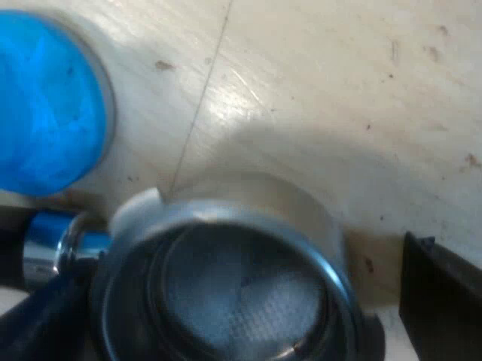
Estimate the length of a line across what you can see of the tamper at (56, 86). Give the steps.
Physical size ≈ 4.2 cm
Edge pixels: (56, 28), (56, 191)
Apparent size = 191 - 28 = 163 px
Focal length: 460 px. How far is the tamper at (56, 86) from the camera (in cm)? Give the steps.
Distance = focal length · physical size / apparent size = 460 · 4.2 / 163 = 11.9 cm
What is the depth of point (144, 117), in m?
0.127
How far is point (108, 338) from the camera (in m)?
0.096
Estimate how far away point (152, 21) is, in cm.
11.8
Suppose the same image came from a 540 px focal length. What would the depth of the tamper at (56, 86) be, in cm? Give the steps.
Distance = focal length · physical size / apparent size = 540 · 4.2 / 163 = 13.9 cm
